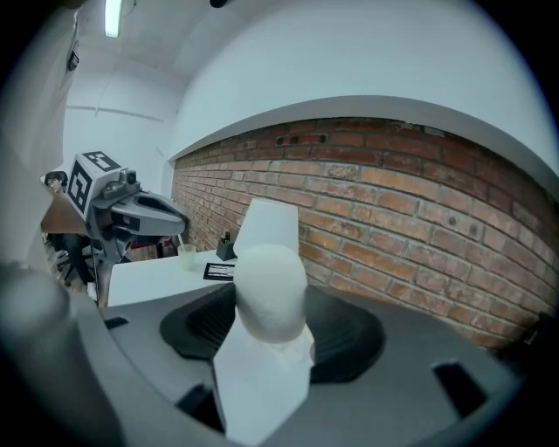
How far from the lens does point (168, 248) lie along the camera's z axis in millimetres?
1801

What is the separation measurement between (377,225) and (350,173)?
177mm

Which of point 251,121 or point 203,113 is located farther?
point 203,113

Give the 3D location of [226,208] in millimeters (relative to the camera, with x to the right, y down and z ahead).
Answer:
(-296, -88, 779)

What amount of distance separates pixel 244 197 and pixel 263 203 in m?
0.366

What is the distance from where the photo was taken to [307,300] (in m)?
0.088

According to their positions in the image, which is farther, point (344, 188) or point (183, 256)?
point (183, 256)

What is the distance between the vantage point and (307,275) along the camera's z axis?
1.517 ft

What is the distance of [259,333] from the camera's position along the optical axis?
3.55 inches

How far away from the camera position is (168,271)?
1.466ft

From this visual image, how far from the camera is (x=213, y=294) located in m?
0.072

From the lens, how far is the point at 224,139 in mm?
803

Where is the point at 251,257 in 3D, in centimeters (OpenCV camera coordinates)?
(-1.6, 2.4, 8.7)

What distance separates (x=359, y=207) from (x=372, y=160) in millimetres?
149

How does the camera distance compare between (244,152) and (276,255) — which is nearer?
(276,255)

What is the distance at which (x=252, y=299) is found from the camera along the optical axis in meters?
0.083

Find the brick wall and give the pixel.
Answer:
[419, 202]

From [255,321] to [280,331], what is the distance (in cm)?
2.2
